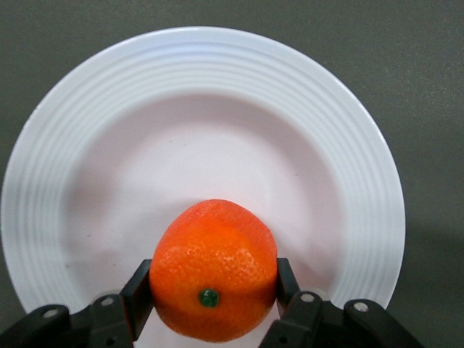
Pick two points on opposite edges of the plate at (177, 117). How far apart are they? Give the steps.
Real size ≈ 21.0 cm
Opposite edges: (6, 171), (395, 165)
Apparent size = √((395 - 6)² + (171 - 165)²) = 389 px
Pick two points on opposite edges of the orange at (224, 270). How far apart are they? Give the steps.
Real size ≈ 6.0 cm
Opposite edges: (149, 270), (276, 270)
Apparent size = 276 - 149 = 127 px
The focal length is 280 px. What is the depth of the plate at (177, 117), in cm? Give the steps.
Depth = focal length · real size / apparent size = 280 · 21.0 / 389 = 15.1 cm
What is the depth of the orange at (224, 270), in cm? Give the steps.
Depth = focal length · real size / apparent size = 280 · 6.0 / 127 = 13.2 cm
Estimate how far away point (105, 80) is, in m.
0.146
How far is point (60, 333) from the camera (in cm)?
10.1
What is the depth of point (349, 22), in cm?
16.7
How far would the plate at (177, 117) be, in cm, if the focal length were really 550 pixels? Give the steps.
Depth = focal length · real size / apparent size = 550 · 21.0 / 389 = 29.7 cm
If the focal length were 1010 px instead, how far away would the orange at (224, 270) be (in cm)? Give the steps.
Depth = focal length · real size / apparent size = 1010 · 6.0 / 127 = 47.7 cm
